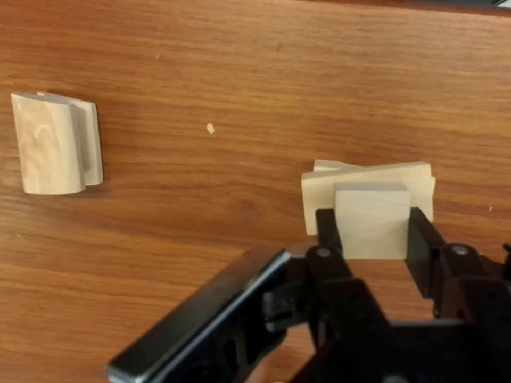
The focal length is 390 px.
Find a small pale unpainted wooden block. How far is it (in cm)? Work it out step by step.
Pixel: (372, 204)
Opposite edges: (372, 182), (372, 258)
Size in pixels = 258 - 182 = 76 px
Real size: about 3.2 cm
Distance from the camera = focal length * real size / size in pixels = 390 * 3.2 / 76 = 16.4 cm
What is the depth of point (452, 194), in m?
0.228
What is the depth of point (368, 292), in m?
0.099
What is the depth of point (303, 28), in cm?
21.3
